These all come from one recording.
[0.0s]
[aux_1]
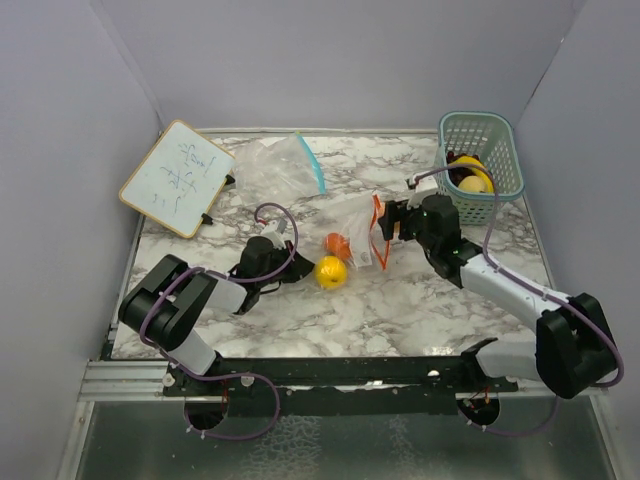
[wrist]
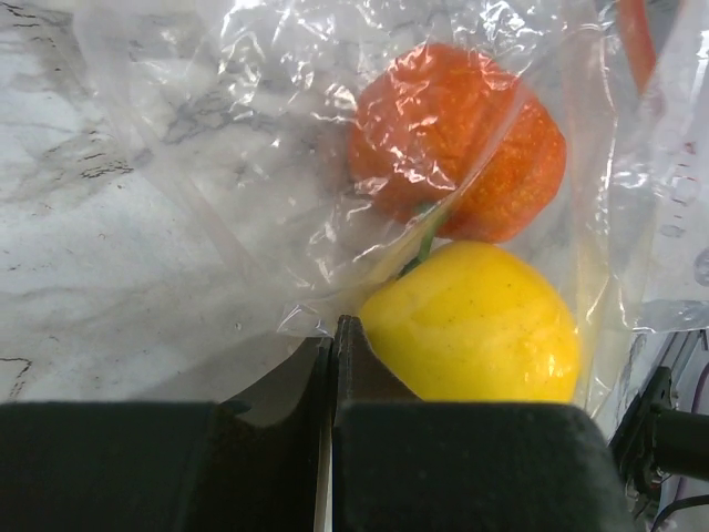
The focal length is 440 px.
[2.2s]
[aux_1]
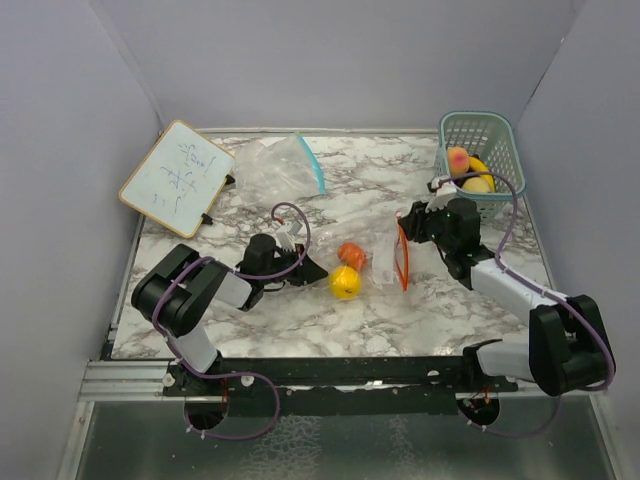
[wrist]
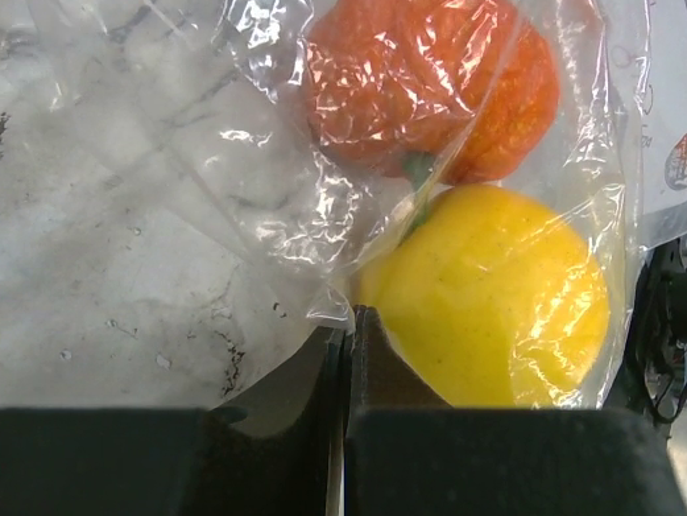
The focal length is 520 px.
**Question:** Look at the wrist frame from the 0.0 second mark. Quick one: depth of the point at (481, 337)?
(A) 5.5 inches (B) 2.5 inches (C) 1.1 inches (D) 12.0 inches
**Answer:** (A)

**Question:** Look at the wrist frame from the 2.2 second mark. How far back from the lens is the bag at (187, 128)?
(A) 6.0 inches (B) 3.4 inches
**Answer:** (A)

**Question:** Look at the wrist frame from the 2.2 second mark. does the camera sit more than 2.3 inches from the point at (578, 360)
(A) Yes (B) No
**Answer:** (A)

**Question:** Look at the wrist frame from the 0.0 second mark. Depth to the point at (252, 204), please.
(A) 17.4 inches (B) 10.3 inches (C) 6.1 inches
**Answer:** (C)

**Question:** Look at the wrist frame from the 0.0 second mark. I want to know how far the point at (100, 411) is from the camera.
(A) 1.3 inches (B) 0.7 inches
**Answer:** (A)

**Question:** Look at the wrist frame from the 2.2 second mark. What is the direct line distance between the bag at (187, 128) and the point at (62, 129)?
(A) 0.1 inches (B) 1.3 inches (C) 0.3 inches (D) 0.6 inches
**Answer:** (B)

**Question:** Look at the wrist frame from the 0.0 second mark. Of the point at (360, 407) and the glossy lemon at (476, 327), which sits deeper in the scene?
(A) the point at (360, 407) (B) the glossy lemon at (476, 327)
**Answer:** (B)

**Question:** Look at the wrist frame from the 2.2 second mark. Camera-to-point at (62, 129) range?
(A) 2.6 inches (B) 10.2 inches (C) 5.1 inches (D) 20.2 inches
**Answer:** (C)

